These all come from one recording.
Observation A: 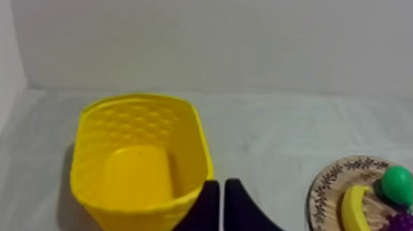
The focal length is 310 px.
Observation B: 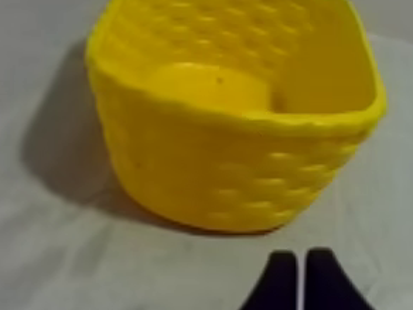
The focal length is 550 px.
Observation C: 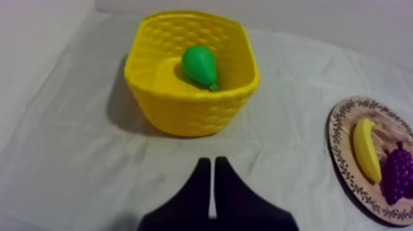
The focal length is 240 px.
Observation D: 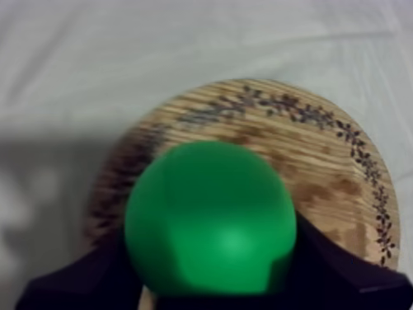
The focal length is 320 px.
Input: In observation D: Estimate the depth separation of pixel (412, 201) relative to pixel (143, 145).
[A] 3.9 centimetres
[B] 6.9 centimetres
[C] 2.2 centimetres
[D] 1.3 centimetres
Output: B
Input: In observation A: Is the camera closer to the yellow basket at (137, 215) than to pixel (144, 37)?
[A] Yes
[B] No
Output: A
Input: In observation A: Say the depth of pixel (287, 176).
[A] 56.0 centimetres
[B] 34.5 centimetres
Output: A
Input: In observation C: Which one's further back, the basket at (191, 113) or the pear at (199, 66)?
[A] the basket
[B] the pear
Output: B
